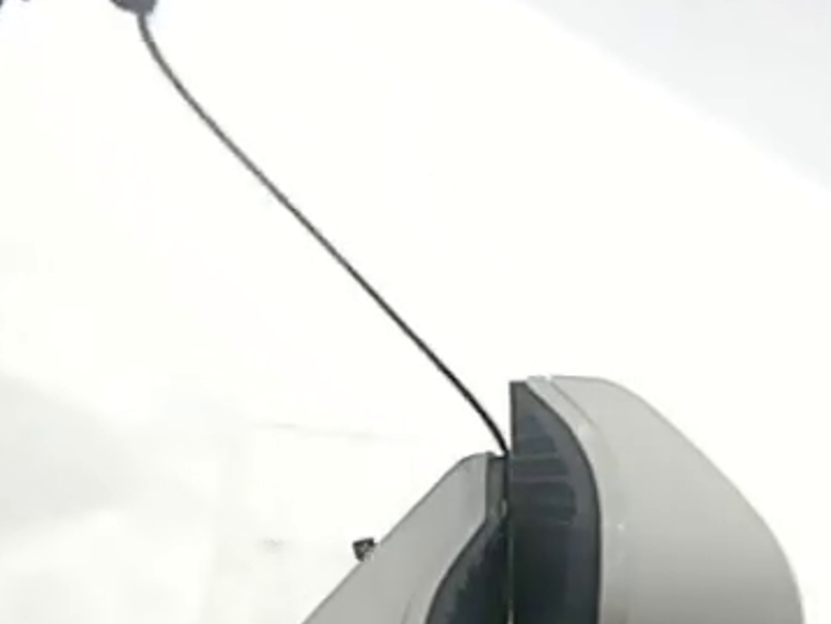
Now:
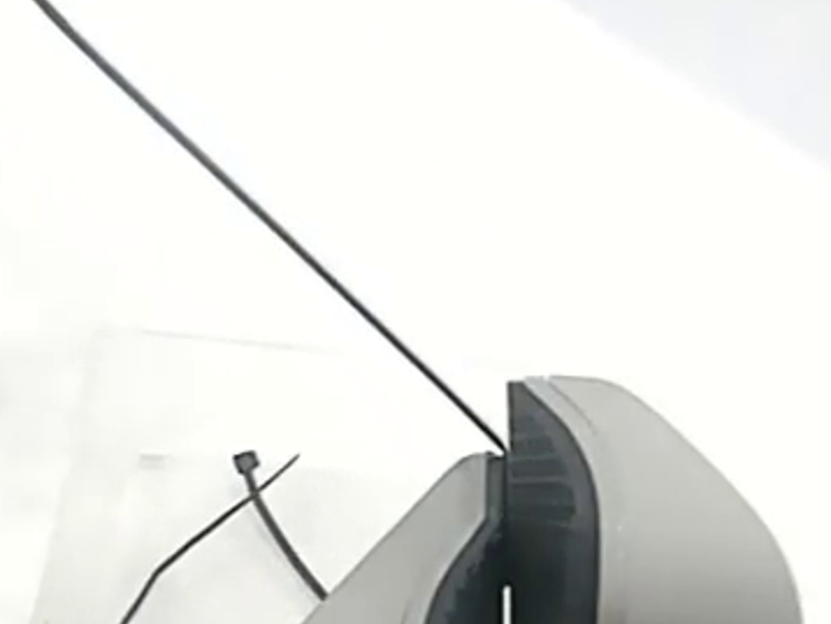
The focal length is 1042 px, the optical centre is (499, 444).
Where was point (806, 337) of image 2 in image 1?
out of view
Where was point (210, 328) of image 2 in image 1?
[319, 411]
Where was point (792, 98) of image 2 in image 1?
out of view
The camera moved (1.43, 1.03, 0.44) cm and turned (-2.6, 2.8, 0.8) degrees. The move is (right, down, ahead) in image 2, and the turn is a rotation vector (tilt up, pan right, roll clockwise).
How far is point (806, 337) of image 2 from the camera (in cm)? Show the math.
Match in image 1: out of view, so can't triangulate
Depth: about 33.2 cm
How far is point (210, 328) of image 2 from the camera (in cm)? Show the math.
Match in image 1: (319, 411)
Lens distortion: small
Corrected for the turn = (319, 411) rotated by (2.6, -2.8, -0.8) degrees = (265, 366)
Parallax in x = 265 - 210 = 55 px
Pixels from centre = 265 - 499 = -234 px
Depth = (focal length * move right - pixels from centre * move ahead) / parallax = (1042 * 1.43 - (-234) * 0.44) / 55 = (1490.06 - (-102.96)) / 55 = 1593.02 / 55 = 29.0 cm
